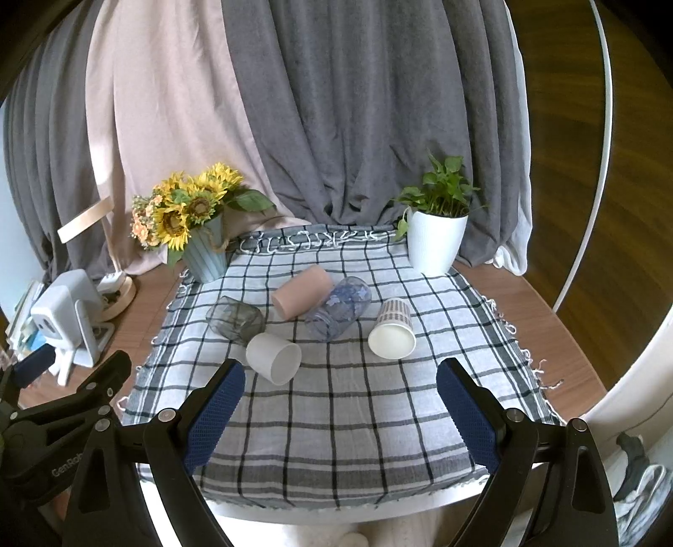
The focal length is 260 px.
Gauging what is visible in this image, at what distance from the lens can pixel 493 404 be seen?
71 millimetres

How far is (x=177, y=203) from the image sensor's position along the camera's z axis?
1.323ft

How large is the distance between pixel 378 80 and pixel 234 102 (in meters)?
0.361

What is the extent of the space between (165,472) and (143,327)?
0.588m

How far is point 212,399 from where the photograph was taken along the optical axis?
78mm

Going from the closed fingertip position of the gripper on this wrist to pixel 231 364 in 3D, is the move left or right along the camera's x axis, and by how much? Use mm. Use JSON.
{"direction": "left", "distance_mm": 47}

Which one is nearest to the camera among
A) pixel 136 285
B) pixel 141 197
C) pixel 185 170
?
pixel 141 197

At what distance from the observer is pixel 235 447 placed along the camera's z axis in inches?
11.05

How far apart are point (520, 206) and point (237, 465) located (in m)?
0.772

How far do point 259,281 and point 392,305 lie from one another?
1.047 feet

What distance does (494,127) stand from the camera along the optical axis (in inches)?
15.47

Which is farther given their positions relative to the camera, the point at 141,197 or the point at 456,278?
the point at 456,278

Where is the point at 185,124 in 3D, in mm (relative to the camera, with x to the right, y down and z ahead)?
(-384, -408, 460)

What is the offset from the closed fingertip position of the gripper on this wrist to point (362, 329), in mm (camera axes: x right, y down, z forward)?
(39, 34, 325)

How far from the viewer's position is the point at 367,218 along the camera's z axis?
2.193 feet

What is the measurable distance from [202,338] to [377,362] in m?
0.322

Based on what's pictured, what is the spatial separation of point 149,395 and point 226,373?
1.302 ft

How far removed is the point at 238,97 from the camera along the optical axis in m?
0.490

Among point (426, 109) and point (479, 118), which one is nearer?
point (479, 118)

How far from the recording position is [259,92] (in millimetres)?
442

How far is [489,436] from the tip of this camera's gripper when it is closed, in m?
0.083

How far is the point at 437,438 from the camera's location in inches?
11.23

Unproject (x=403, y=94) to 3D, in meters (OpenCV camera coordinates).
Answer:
(0.150, -0.464, 0.475)

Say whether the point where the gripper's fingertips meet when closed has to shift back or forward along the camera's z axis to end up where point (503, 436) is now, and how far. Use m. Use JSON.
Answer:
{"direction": "back", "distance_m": 0.071}

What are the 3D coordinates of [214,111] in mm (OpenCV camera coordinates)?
(-289, -409, 438)

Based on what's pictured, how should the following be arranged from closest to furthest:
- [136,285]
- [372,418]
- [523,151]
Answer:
[372,418] < [523,151] < [136,285]

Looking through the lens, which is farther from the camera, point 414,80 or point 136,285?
point 136,285
